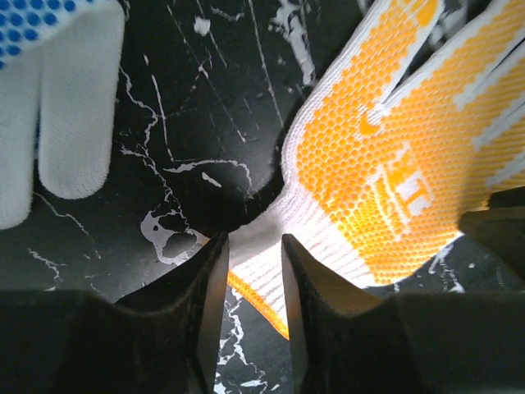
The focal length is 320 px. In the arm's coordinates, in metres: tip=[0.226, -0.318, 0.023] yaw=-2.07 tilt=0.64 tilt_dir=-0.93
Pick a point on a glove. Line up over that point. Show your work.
Glove: pixel (385, 163)
Going straight down, the gripper lands at: (248, 232)
Offset right in the image ≈ 0.072 m
Offset up in the image ≈ 0.031 m
Image right, in the arm's axes = (cos(yaw), sin(yaw)) = (cos(-2.07), sin(-2.07)) = (-0.479, -0.878)
Image up, in the arm's axes = (-sin(yaw), cos(yaw)) = (0.878, -0.479)
Move = offset right × image right + offset up × image up = 0.072 × (-0.479, -0.878) + 0.031 × (0.878, -0.479) = (-0.007, -0.078) m
Target = tip + move = (0.226, -0.318) + (-0.007, -0.078) = (0.219, -0.396) m
Distance to move = √((-0.007)² + (-0.078)²) = 0.078 m
Lined up already (within 0.02 m)? 0.078 ≥ 0.02, so no
